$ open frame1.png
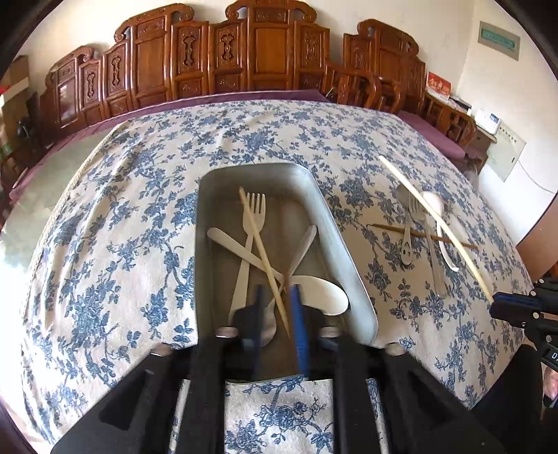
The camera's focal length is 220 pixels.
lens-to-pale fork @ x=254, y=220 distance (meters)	0.236
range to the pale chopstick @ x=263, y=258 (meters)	0.204
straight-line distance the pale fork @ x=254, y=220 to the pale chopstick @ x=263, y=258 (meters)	0.052
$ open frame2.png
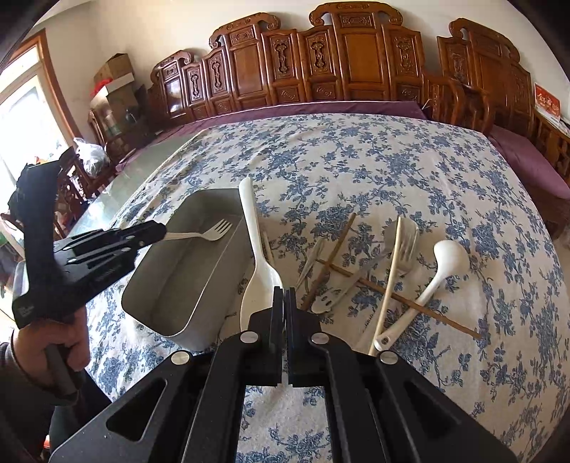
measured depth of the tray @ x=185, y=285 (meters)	0.267
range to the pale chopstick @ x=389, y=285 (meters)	0.197
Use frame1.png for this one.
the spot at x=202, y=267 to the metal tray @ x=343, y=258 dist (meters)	0.118
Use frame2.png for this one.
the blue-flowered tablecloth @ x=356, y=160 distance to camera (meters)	0.373
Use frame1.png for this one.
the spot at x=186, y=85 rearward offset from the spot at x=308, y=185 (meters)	0.670
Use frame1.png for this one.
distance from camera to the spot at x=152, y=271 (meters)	0.198
